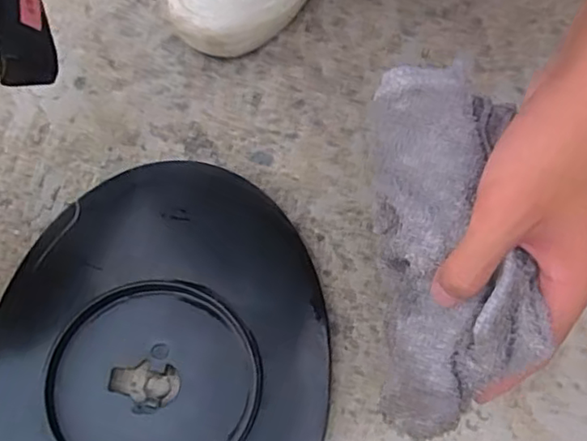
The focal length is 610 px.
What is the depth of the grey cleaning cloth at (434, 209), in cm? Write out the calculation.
Endpoints: (436, 67), (450, 431)
Physical size: about 18.0 cm
Size in the image = sqrt((450 - 436)^2 + (431 - 67)^2) = 364 px
Distance = focal length * physical size / size in the image = 610 * 18.0 / 364 = 30.2 cm
